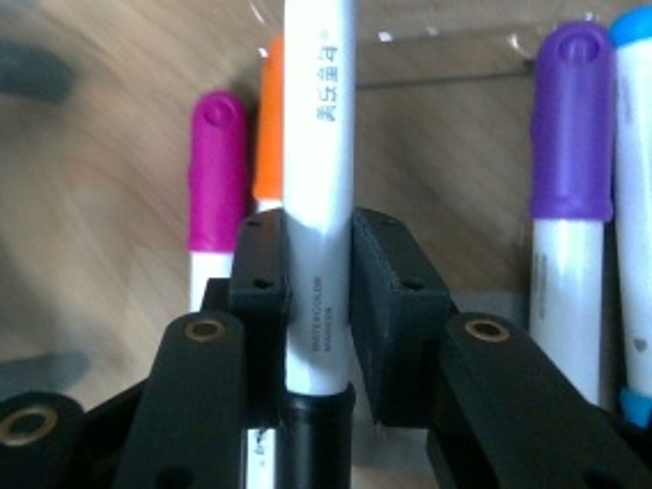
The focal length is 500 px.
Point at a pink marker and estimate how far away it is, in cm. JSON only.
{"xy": [219, 159], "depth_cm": 14.2}
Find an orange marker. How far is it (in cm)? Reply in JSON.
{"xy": [267, 180], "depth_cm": 13.5}
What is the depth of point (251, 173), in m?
0.148
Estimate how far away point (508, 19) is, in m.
0.139
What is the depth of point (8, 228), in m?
0.190
